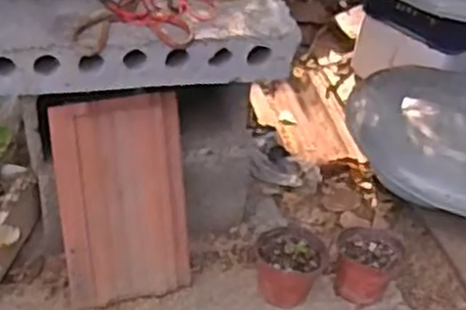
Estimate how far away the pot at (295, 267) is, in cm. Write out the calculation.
Opposite edges: (290, 225), (290, 309)
Physical size ~ 14.2 cm
Size in the image = 309 - 225 = 84 px
Focal length ~ 730 px
Distance from the camera = focal length * physical size / size in the image = 730 * 14.2 / 84 = 123.4 cm
